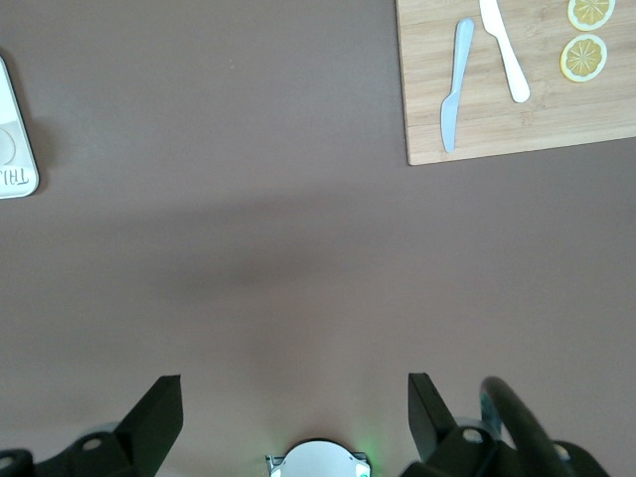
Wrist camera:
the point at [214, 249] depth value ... 61.6 cm
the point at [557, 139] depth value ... 54.8 cm
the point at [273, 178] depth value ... 58.3 cm
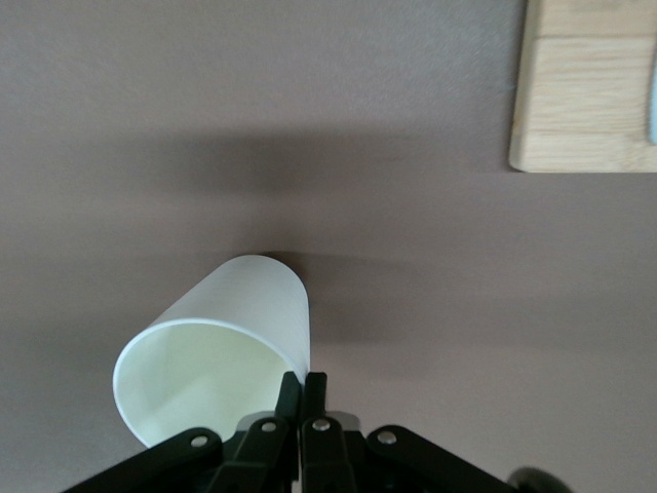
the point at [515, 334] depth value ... 22.0 cm
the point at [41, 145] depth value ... 20.5 cm
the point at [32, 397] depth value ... 26.1 cm
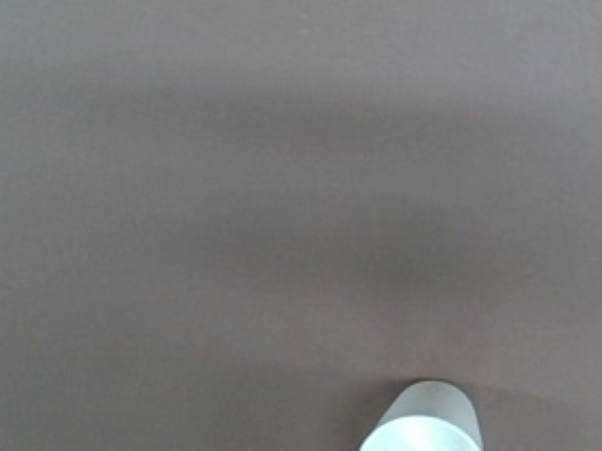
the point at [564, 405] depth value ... 51.9 cm
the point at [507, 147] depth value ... 49.8 cm
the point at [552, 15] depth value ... 47.6 cm
